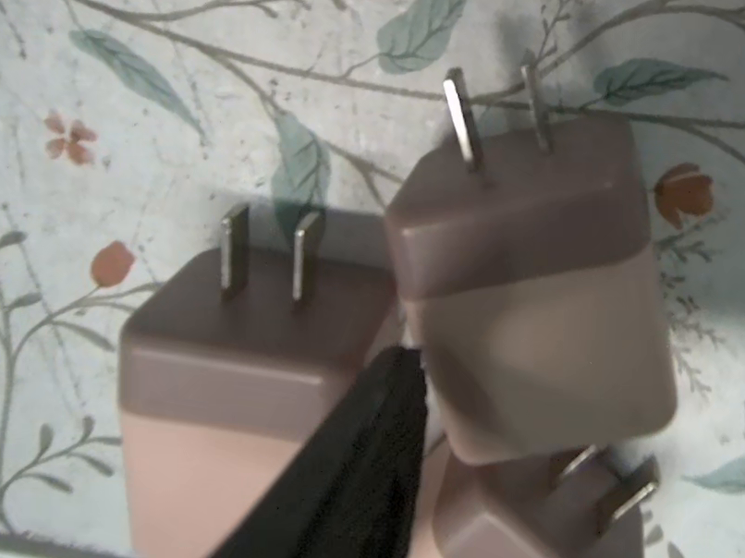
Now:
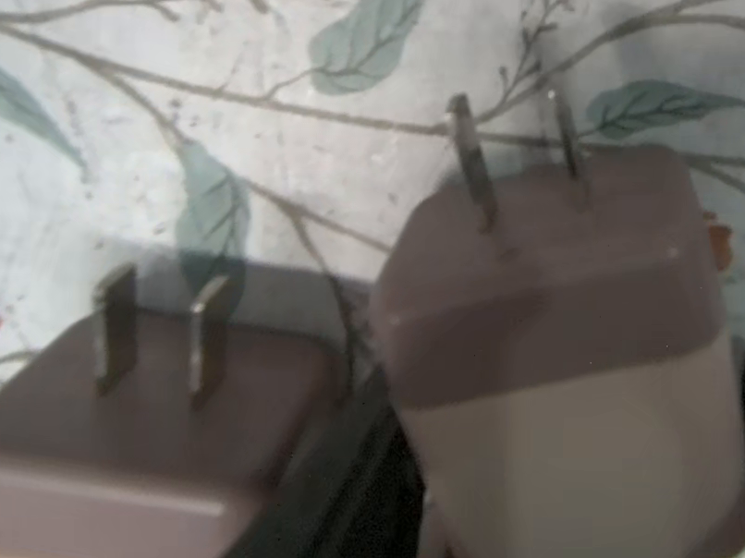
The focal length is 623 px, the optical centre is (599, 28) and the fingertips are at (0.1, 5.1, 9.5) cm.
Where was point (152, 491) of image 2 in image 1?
[273, 367]
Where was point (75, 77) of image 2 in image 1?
[197, 62]
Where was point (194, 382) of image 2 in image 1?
[296, 292]
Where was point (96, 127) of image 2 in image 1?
[212, 102]
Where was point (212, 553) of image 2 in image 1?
[320, 415]
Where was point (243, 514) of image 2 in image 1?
[337, 385]
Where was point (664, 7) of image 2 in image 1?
[653, 0]
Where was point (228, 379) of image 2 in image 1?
[318, 294]
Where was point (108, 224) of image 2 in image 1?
[219, 179]
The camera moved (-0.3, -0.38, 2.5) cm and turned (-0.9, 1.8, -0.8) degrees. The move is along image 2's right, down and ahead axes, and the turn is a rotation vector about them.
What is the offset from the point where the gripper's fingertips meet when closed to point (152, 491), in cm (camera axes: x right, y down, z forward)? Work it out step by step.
Same point in image 1: (273, 367)
Lens distortion: small
Corrected for the turn = (273, 367) rotated by (0.9, -1.8, 0.8) degrees = (246, 355)
Shift in y = 355 - 491 = -136 px
Pixels from centre = 355 - 28 = 327 px
Depth = (focal length × move down - pixels from centre × move ahead) / shift = (623 × (-0.38) - 327 × 2.5) / (-136) = (-236.74 - 817.5) / (-136) = -1054.24 / (-136) = 7.8 cm
Right of the camera ≈ -5.6 cm
Down from the camera ≈ 5.4 cm
From the fingertips = (right, down, depth) - fingertips = (-5.6, 5.4, 7.8) - (0.1, 5.1, 9.5) = (-5.7, 0.3, -1.7) cm
If I closed now, would that point be between the fingertips? no
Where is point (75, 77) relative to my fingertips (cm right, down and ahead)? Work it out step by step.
Same point in image 1: (197, 62)
Lens distortion: small
Corrected for the turn = (197, 62) rotated by (0.9, -1.8, 0.8) degrees = (169, 47)
Shift in x = 169 - 75 = 94 px
Pixels from centre = 169 - 599 = -430 px
Depth = (focal length × move right - pixels from centre × move ahead) / shift = (623 × (-0.3) - (-430) × 2.5) / 94 = (-186.9 - (-1075)) / 94 = 888.1 / 94 = 9.4 cm
Right of the camera = (x - centre x) × depth / focal length = (75 - 599) × 9.4 / 623 = -7.9 cm
Down from the camera = (y - centre y) × depth / focal length = (77 - 28) × 9.4 / 623 = 0.7 cm
From the fingertips = (right, down, depth) - fingertips = (-7.9, 0.7, 9.4) - (0.1, 5.1, 9.5) = (-8.0, -4.4, -0.1) cm
If I closed now, would that point be between the fingertips? no
